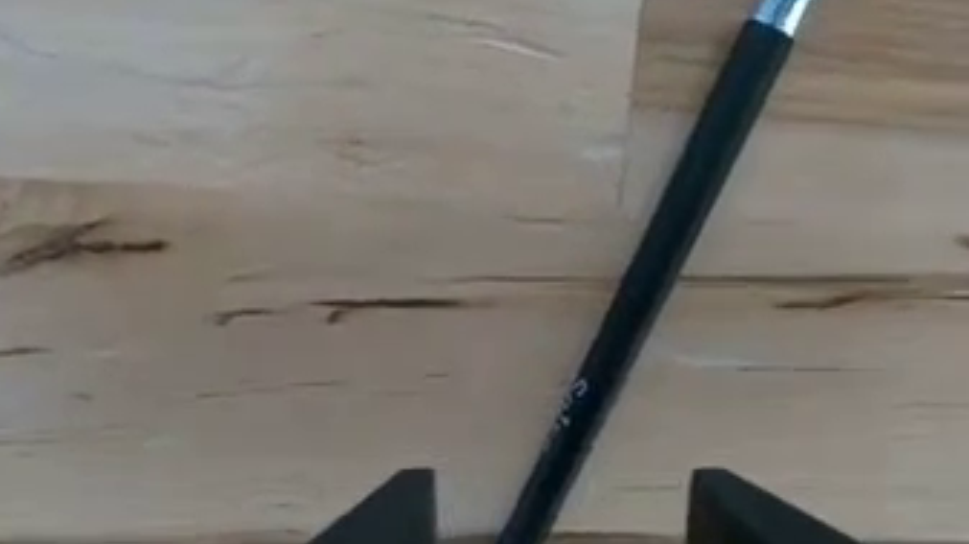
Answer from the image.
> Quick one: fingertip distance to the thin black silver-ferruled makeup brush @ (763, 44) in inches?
2.3 in.
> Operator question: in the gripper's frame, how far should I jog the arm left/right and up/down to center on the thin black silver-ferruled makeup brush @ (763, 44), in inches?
Right by 0.9 in, then up by 2.0 in.
